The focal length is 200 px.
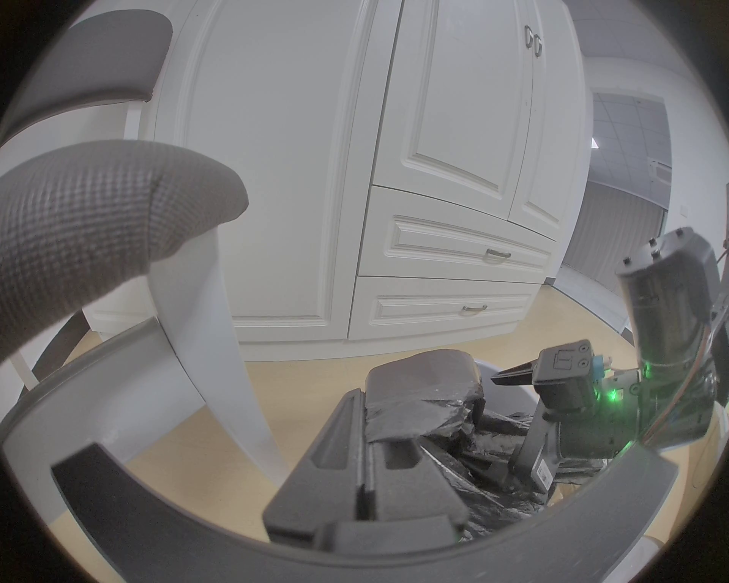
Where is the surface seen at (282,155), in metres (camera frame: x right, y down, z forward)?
(-0.131, -0.221, 0.265)

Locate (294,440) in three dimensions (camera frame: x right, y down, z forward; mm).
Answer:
(-137, 294, 322)

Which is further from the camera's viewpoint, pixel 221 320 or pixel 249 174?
pixel 249 174

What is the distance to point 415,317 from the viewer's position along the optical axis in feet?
1.72

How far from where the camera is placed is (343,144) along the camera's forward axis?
280 mm

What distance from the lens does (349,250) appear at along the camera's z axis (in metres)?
0.38

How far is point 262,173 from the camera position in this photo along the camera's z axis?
0.888 feet

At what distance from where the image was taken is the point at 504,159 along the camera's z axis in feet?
1.17

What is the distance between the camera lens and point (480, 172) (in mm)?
361

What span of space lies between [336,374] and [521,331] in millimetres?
890

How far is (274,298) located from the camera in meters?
0.39

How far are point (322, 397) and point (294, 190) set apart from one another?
436 mm

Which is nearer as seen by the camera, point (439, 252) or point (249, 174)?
point (249, 174)

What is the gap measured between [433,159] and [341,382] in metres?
0.54

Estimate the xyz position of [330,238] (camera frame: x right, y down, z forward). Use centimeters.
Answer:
(-6.1, -10.0, 35.9)

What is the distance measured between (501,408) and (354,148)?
0.48 m

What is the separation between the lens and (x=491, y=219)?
424 mm

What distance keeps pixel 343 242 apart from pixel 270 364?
36.5 centimetres

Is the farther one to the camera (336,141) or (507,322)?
(507,322)

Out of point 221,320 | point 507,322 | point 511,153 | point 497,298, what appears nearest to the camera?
point 221,320

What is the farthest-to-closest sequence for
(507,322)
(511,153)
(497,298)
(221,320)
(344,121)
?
1. (507,322)
2. (497,298)
3. (511,153)
4. (344,121)
5. (221,320)

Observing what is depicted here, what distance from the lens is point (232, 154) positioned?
24.0 centimetres

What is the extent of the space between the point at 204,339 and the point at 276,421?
0.40 metres
